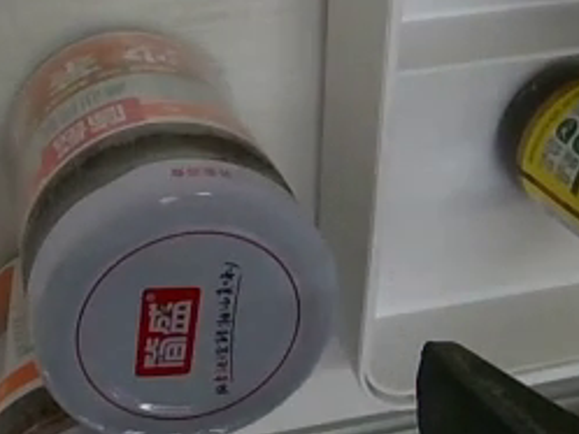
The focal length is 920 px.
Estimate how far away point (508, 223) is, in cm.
29.5
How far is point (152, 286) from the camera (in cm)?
16.9
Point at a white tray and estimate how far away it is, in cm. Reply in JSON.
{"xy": [445, 15], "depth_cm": 24.9}
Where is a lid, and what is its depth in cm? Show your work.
Location: (180, 284)
Endpoints: (33, 320), (333, 277)
Apparent size = √((333 - 33)² + (320 - 277)²) = 303 px
Real size ≈ 5.8 cm
Depth = focal length · real size / apparent size = 920 · 5.8 / 303 = 17.6 cm
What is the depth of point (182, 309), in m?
0.174
